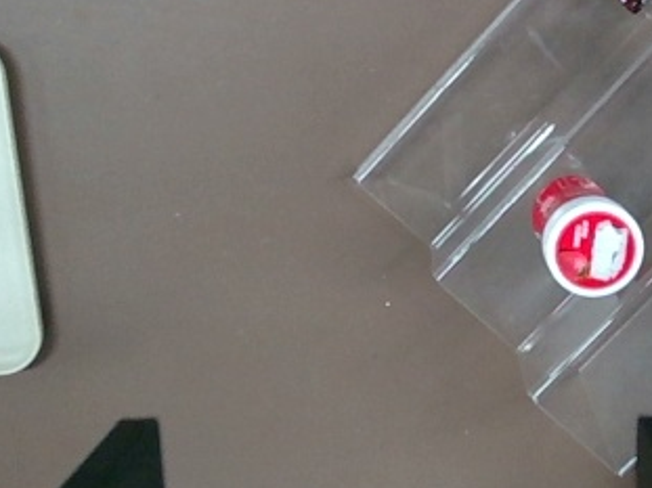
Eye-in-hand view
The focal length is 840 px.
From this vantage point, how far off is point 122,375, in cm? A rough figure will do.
69 centimeters
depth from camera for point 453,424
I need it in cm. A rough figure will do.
66 centimeters
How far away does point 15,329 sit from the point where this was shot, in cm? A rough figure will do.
69 centimeters
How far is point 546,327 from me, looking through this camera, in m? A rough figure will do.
0.56 meters
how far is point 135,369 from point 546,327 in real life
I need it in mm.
320 millimeters
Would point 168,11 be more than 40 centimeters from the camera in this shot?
yes
